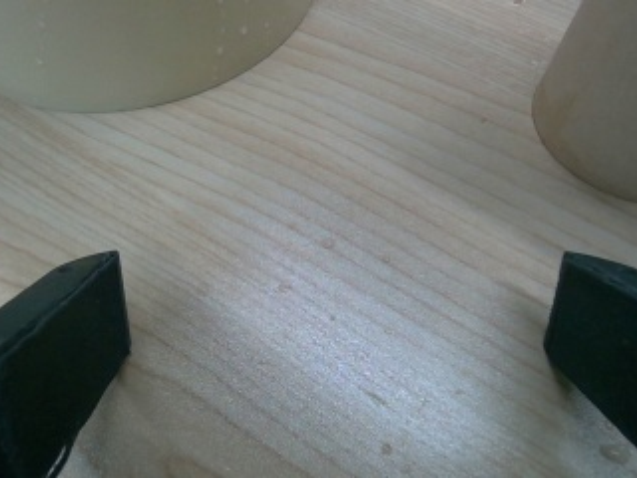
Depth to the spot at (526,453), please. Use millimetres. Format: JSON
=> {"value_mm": 90}
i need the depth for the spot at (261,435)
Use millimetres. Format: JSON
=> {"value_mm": 90}
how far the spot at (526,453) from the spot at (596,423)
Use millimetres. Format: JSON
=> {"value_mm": 17}
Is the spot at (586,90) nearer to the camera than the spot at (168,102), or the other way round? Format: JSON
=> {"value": "spot at (586,90)"}
